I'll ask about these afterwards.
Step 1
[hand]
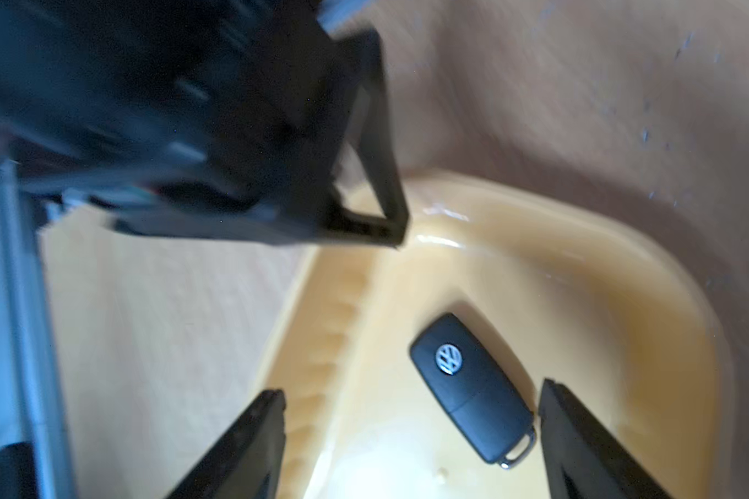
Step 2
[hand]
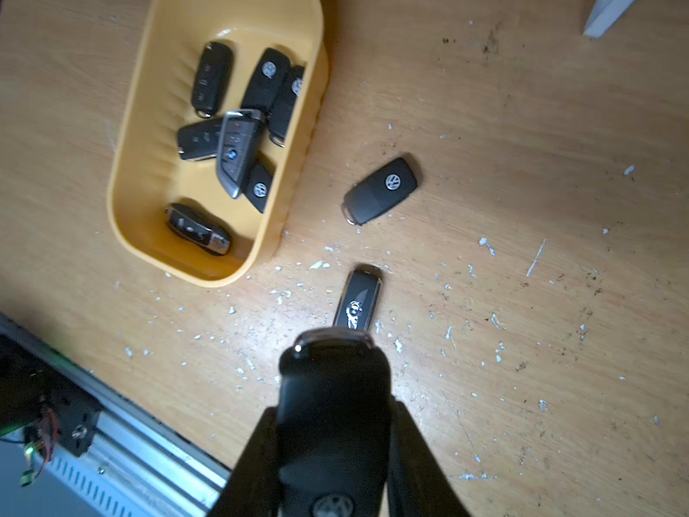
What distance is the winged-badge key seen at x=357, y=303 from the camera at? about 259 mm
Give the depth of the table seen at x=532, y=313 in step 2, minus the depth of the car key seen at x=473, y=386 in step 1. 61 mm
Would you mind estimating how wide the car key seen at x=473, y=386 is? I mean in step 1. about 34 mm
